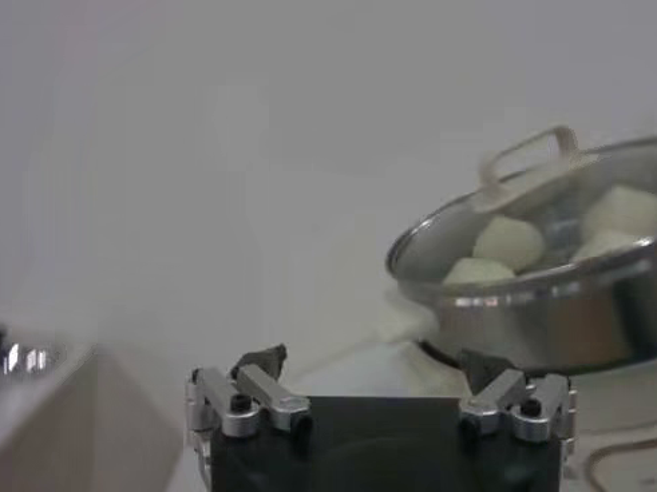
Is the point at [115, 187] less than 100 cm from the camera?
Yep.
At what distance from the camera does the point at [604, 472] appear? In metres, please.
The camera is 0.316 m from the point at [604, 472].
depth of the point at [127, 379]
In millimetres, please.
It's about 710 mm away.
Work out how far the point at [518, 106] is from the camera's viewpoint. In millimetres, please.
I'd say 675 mm.
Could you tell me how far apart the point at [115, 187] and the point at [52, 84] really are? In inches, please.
They're about 6.1 in apart.
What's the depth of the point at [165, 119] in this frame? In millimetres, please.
I'd estimate 636 mm.
